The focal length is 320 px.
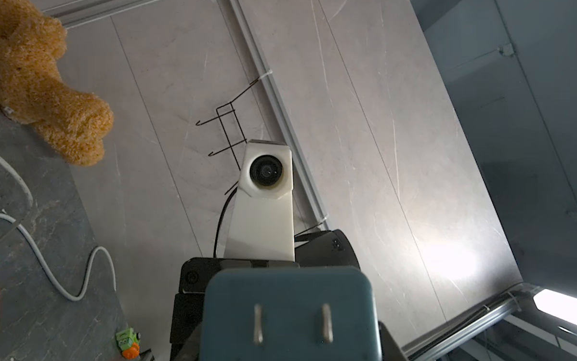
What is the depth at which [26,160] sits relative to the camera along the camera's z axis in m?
0.55

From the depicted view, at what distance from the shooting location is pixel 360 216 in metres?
0.82

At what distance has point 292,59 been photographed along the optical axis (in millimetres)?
805

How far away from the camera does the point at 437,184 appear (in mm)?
841

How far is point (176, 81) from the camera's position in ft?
2.55

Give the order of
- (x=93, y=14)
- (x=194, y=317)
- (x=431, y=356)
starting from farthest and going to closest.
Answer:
1. (x=431, y=356)
2. (x=93, y=14)
3. (x=194, y=317)

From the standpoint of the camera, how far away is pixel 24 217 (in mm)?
490

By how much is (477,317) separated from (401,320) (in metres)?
0.19

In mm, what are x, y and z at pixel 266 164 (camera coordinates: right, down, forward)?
(-14, -11, 208)

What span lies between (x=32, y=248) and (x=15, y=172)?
0.354 ft

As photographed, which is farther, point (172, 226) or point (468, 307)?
point (468, 307)

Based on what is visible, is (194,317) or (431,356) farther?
(431,356)

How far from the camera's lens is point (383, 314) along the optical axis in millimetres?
815

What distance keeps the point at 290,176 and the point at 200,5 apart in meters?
0.74

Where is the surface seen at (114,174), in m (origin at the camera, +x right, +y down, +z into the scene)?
(-0.405, -0.016, 0.757)

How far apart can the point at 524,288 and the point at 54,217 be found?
105.4cm

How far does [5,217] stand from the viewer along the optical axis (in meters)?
0.45
